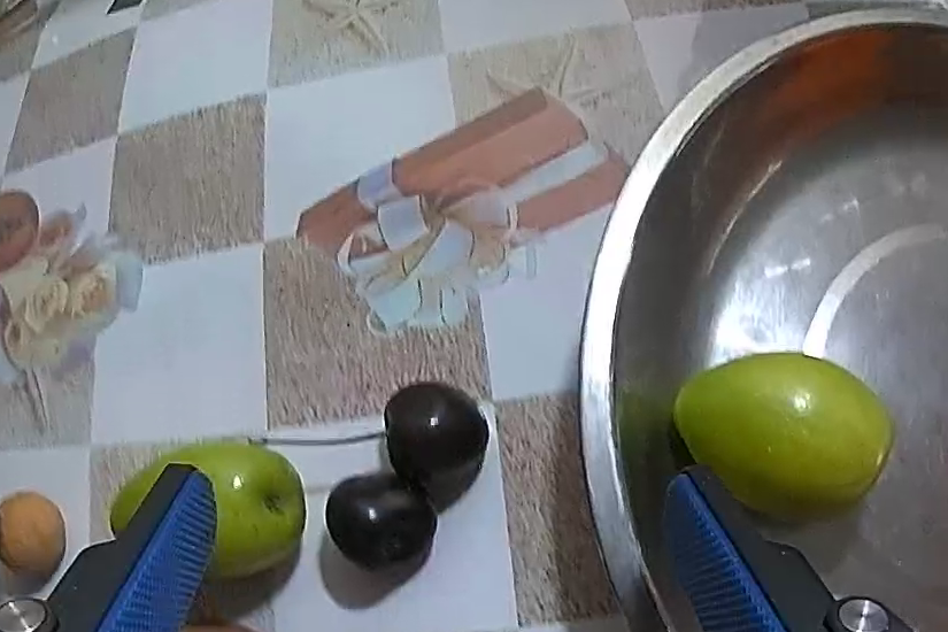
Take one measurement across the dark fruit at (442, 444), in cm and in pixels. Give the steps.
Real size ≈ 2.5 cm
Endpoints: (386, 444), (487, 444)
Apparent size = 487 - 386 = 101 px
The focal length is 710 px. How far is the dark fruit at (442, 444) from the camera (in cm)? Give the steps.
Distance = focal length * real size / apparent size = 710 * 2.5 / 101 = 17.6 cm
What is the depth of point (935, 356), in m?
0.164
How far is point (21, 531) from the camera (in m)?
0.180
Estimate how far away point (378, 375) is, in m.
0.198
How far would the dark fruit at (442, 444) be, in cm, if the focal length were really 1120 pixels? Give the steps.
Distance = focal length * real size / apparent size = 1120 * 2.5 / 101 = 27.7 cm
